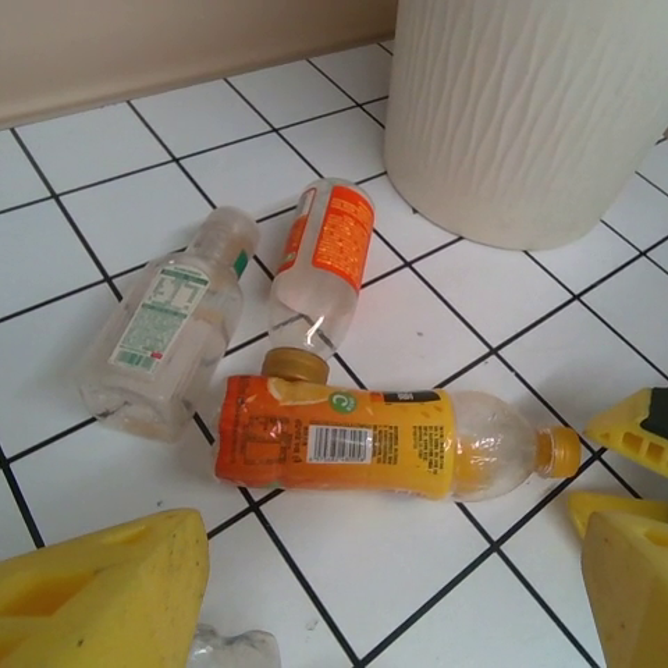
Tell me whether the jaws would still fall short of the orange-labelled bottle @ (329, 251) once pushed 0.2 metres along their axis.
Yep

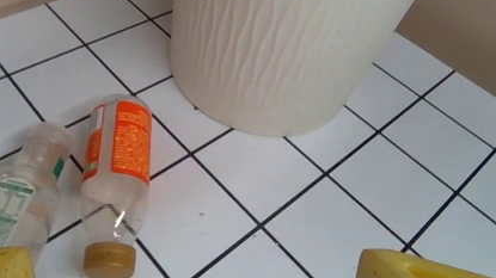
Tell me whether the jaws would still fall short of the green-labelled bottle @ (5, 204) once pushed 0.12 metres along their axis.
Yep

